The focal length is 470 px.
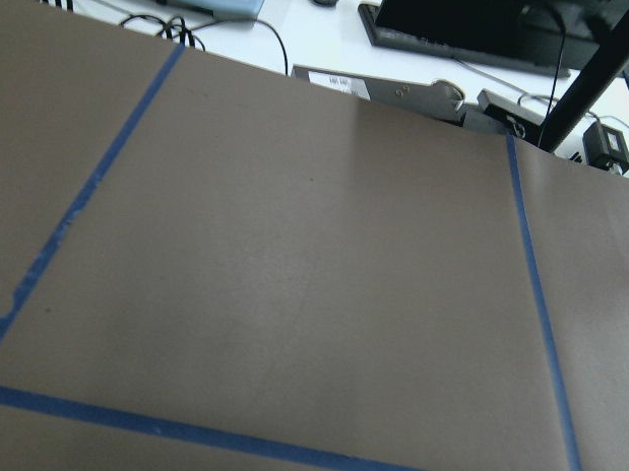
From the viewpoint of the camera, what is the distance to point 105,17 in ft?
2.268

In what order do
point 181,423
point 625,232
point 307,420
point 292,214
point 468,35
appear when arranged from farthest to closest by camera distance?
point 468,35 → point 625,232 → point 292,214 → point 307,420 → point 181,423

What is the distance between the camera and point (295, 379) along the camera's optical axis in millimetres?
322

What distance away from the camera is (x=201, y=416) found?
0.292 meters

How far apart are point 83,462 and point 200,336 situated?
3.84 inches

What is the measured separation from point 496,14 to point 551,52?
0.118m

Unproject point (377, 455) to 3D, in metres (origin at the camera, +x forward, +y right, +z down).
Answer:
(0.306, 0.041, 0.143)

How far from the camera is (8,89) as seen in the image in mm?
413

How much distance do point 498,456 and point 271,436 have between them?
161mm

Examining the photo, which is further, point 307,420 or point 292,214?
point 292,214

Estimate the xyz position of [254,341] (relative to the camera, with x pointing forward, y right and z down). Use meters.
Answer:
(0.331, -0.042, 0.075)

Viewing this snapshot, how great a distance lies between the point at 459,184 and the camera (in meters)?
0.500

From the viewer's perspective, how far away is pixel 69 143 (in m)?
0.394

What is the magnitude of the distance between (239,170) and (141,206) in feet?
0.311

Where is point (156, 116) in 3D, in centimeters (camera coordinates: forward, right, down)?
(44.2, -14.8, -11.2)

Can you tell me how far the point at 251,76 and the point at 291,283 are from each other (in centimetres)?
26.7

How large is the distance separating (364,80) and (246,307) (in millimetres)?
415

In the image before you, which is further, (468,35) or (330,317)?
(468,35)

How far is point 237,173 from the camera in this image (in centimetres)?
42.5

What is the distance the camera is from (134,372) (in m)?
0.297

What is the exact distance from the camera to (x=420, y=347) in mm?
364

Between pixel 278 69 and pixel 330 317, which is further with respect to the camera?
pixel 278 69

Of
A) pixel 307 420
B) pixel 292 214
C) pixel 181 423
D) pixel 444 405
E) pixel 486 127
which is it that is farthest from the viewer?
pixel 486 127
